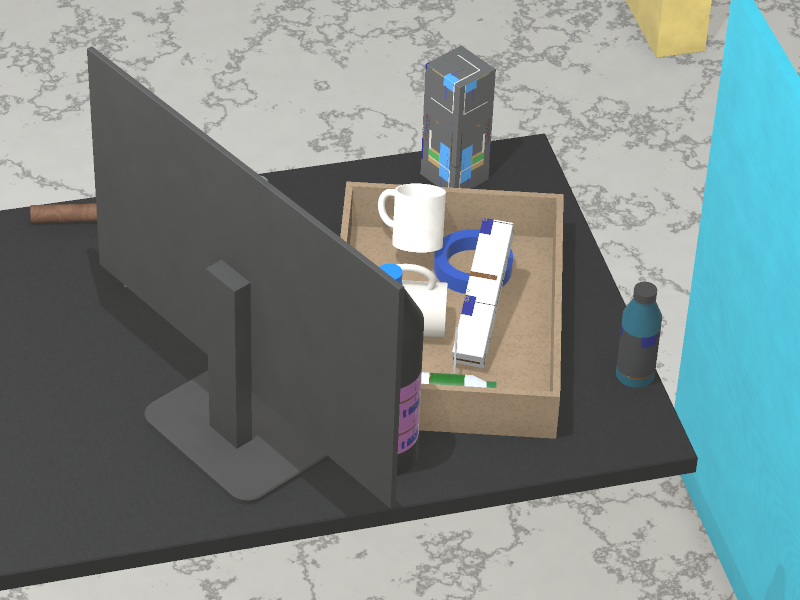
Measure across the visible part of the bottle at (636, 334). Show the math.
Real size ≈ 5.0 cm
Opposite edges: (620, 332), (659, 337)
Size in the image = √((659 − 620)² + (337 − 332)²) = 39 px
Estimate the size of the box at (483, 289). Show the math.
Real size ≈ 20.1 cm
Opposite edges: (467, 364), (499, 221)
Size in the image = √((499 − 467)² + (364 − 221)²) = 147 px
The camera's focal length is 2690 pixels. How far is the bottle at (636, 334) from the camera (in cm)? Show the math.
Distance from the camera = focal length × real size ÷ size in the image = 2690 × 5.0 ÷ 39 = 344.9 cm
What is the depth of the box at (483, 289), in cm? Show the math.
Distance from the camera = focal length × real size ÷ size in the image = 2690 × 20.1 ÷ 147 = 367.8 cm
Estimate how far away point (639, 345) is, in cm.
348.7
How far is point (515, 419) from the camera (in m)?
3.445
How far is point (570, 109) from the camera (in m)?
5.151
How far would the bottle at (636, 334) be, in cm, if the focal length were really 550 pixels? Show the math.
Distance from the camera = focal length × real size ÷ size in the image = 550 × 5.0 ÷ 39 = 70.5 cm
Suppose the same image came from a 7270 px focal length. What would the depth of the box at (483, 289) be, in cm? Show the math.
Distance from the camera = focal length × real size ÷ size in the image = 7270 × 20.1 ÷ 147 = 994.1 cm
